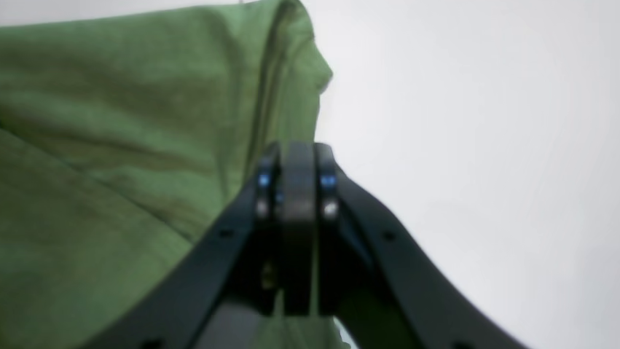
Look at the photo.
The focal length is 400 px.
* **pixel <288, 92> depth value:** 19.1 cm
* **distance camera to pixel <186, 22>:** 19.4 cm
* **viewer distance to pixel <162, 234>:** 18.2 cm
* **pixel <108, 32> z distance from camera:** 19.2 cm
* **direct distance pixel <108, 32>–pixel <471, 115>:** 18.0 cm
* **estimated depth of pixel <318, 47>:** 20.1 cm
